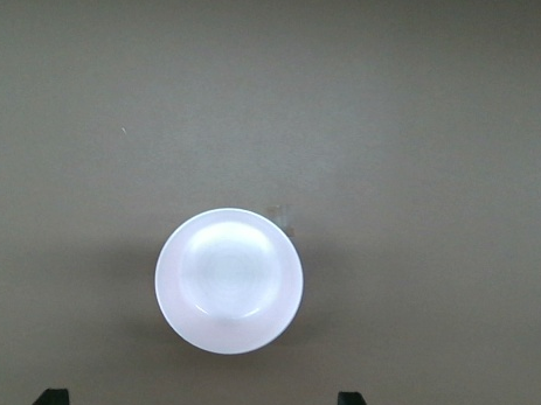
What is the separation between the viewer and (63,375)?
39.4 centimetres

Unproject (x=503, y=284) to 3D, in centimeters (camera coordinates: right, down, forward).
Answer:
(21.4, 7.6, 43.1)

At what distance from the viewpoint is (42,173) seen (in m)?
0.392

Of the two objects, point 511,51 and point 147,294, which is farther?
point 511,51

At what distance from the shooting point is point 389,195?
1.382 feet

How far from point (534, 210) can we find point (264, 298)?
26.0 cm

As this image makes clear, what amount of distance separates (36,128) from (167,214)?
0.139 metres

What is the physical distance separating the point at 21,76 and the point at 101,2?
0.096 m

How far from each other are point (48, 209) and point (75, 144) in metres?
0.064

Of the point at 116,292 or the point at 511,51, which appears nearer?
the point at 116,292

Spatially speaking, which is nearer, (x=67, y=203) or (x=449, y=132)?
(x=67, y=203)

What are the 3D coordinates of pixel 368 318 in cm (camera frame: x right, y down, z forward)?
(9.0, 10.7, 42.0)

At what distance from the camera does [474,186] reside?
1.405 feet

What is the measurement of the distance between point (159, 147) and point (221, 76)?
0.275 feet

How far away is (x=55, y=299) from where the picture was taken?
39.3 centimetres

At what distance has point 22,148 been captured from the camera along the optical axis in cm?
39.0

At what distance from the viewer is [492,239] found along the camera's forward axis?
0.430m

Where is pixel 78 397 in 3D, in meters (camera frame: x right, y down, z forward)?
(-0.178, 0.181, 0.395)

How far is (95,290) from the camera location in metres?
0.397

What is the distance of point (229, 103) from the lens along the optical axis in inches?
16.03

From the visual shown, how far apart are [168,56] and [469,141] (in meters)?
0.280
